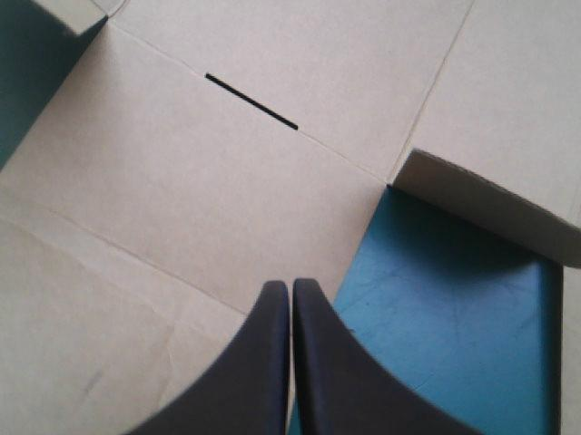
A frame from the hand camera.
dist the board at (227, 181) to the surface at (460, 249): 14 cm
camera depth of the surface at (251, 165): 26 cm
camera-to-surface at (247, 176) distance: 26 cm
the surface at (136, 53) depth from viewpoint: 28 cm
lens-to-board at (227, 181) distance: 26 cm
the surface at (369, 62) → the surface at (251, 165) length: 10 cm
